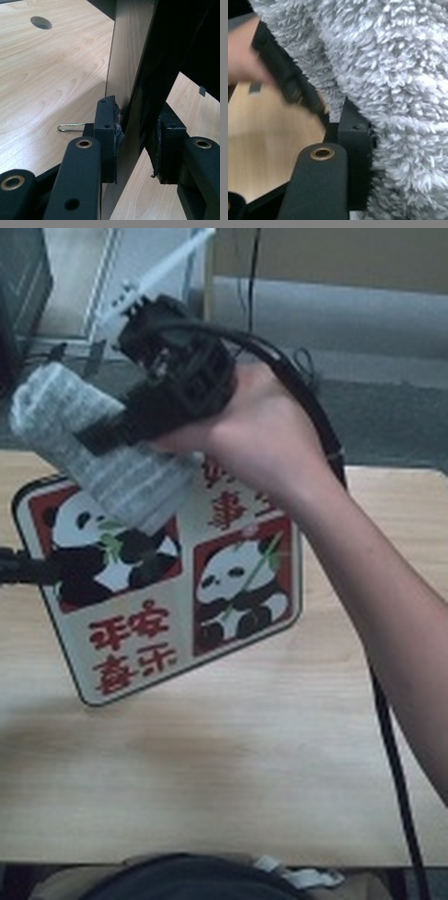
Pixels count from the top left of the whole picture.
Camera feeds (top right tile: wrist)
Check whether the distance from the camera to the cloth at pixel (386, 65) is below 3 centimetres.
No

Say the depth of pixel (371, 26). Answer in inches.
Pixel (371, 26) sits about 3.0 inches away.

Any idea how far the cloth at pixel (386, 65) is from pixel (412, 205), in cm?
Looks like 3.9 centimetres.

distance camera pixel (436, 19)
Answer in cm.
Somewhere near 7.5 centimetres.

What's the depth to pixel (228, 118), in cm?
Maybe 54.6 centimetres.

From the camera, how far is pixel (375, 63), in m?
0.078 metres, roughly.

